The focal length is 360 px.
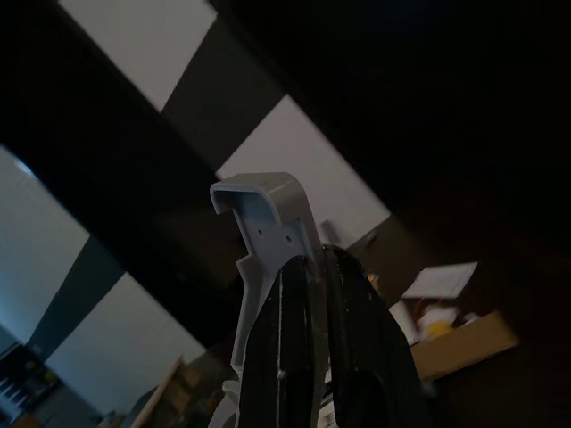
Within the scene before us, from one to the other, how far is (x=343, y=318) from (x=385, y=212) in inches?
34.44

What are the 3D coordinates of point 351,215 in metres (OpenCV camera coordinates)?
(0.174, 0.019, 0.958)

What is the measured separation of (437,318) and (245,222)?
0.319 m

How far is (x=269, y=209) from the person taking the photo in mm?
116

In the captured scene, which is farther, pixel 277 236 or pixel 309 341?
pixel 277 236

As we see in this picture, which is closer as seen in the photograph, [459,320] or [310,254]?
[310,254]

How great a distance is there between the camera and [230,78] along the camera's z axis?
88.7 cm

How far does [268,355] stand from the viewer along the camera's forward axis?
70 millimetres

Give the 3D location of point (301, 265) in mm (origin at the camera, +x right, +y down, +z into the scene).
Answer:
(4, 16, 98)

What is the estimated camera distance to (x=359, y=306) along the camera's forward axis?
0.256 feet

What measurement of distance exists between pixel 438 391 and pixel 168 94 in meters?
0.923

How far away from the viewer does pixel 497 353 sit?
0.304 metres

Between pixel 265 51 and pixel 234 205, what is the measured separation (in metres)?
0.783

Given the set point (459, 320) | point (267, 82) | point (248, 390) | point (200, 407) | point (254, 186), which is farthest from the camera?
point (267, 82)

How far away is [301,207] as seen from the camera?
10.2 cm

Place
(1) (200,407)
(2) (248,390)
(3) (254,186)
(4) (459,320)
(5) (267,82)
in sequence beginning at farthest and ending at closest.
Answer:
(5) (267,82) → (1) (200,407) → (4) (459,320) → (3) (254,186) → (2) (248,390)

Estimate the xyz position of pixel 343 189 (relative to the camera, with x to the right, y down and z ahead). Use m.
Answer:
(0.149, -0.048, 0.932)

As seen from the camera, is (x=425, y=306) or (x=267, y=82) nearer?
(x=425, y=306)

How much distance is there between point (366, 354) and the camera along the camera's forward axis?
0.067 meters

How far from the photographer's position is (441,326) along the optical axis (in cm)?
37.0

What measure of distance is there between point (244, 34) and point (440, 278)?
686 mm

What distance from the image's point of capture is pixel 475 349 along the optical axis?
31.6 centimetres
